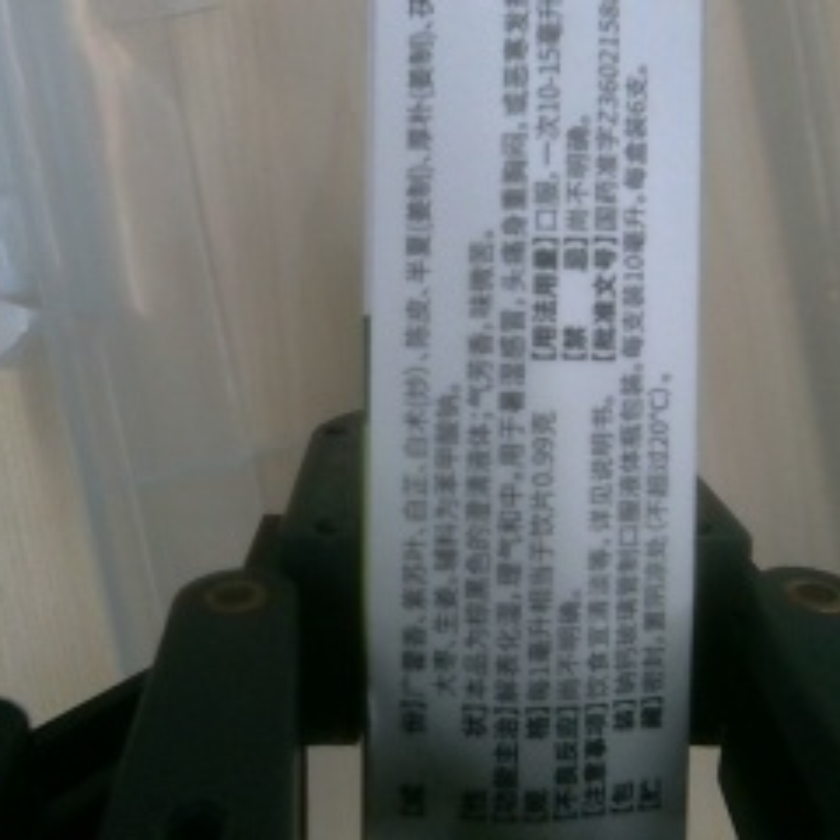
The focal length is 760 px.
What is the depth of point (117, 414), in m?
0.210
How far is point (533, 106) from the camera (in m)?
0.068
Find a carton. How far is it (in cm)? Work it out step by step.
Location: (526, 404)
Edges: (369, 418), (691, 421)
Apparent size = √((691 − 369)² + (421 − 418)²) = 322 px
Physical size ≈ 3.1 cm
Depth = focal length × physical size / apparent size = 760 × 3.1 / 322 = 7.3 cm
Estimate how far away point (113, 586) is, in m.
0.211
